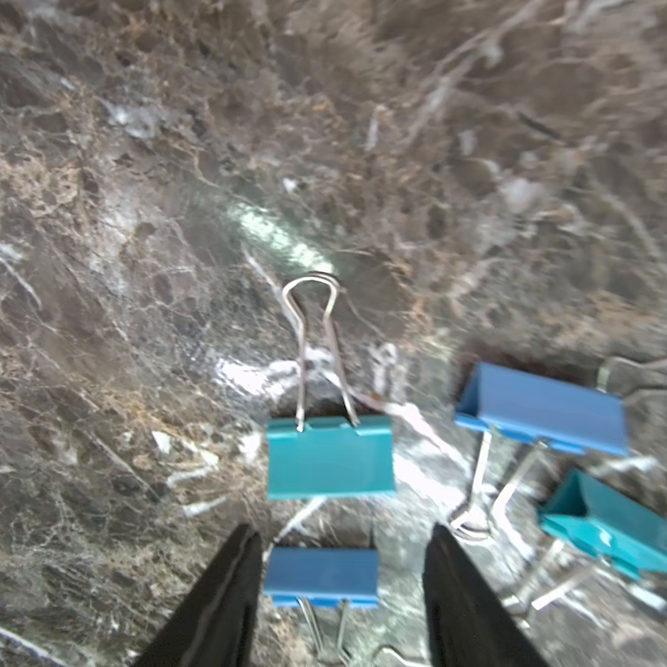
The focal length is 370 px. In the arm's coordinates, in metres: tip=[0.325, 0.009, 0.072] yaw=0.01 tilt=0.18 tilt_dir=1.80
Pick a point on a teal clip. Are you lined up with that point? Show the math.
Teal clip: at (332, 454)
Where the gripper would land: (346, 431)
Error right in the image ≈ -0.005 m
Error up in the image ≈ -0.008 m
Image right, in the arm's axes = (cos(yaw), sin(yaw)) = (cos(0.01), sin(0.01)) = (1.000, 0.010)
Image up, in the arm's axes = (-sin(yaw), cos(yaw)) = (-0.010, 1.000)
Move = error right × image right + error up × image up = -0.005 × (1.000, 0.010) + (-0.008) × (-0.010, 1.000) = (-0.005, -0.008) m
New position = tip + move = (0.325, 0.009) + (-0.005, -0.008) = (0.320, 0.001) m
Length of the move = √((-0.005)² + (-0.008)²) = 0.009 m
Lined up (within 0.02 m)? 0.009 < 0.02, so yes
